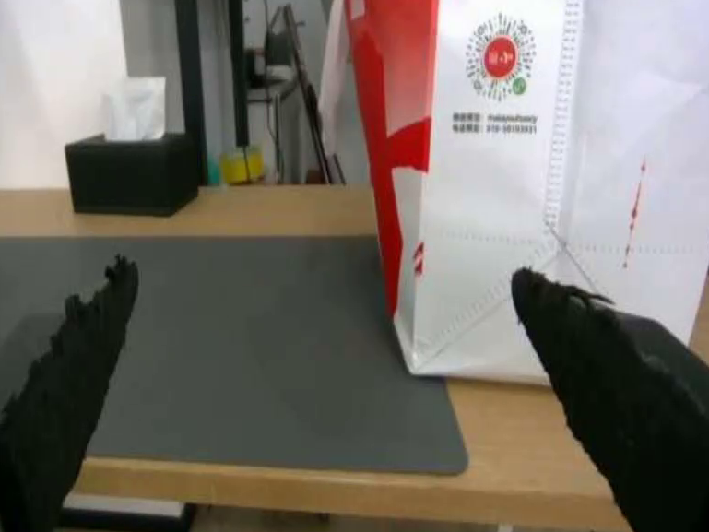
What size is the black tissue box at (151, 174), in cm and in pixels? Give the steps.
Physical size ≈ 23.0 cm
Opposite edges: (69, 176), (199, 174)
Size in the image = sqrt((199 - 69)^2 + (176 - 174)^2) = 130 px
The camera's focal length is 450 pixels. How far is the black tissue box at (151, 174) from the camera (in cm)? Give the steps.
Depth = focal length * physical size / size in the image = 450 * 23.0 / 130 = 79.6 cm
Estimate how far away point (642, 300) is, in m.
0.34
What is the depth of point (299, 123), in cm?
290.2
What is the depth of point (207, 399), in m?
0.39
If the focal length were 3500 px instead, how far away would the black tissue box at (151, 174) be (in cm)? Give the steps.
Depth = focal length * physical size / size in the image = 3500 * 23.0 / 130 = 619.2 cm
